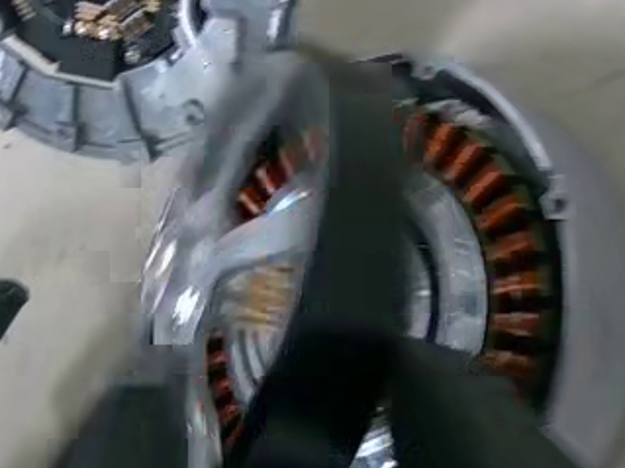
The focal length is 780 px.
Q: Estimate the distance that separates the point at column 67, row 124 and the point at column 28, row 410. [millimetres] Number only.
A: 127
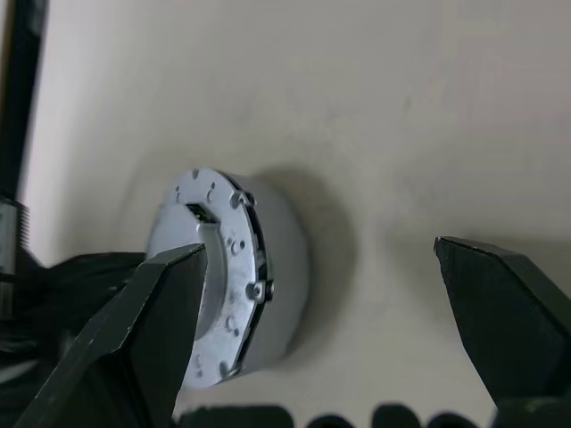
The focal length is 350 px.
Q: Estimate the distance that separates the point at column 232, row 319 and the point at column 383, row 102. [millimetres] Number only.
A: 100
